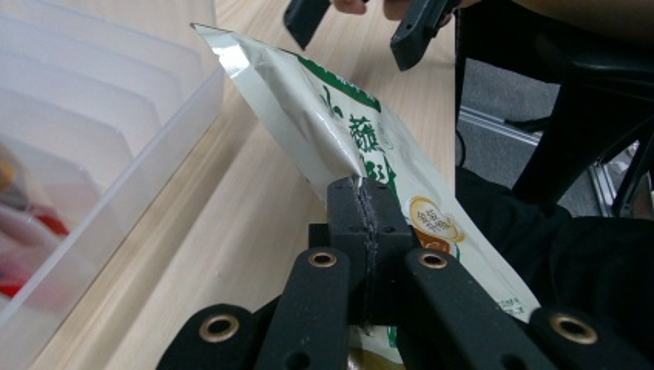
What depth would a depth sensor at the camera report for the spot at (156, 259)?
a: 19 centimetres
b: 28 centimetres
a
Looking at this photo, what's the depth of the spot at (233, 247)?
a: 168 centimetres
b: 20 centimetres
c: 83 centimetres
d: 41 centimetres
b
What's the camera's distance to the spot at (548, 30)?
a: 33 centimetres
b: 55 centimetres
a
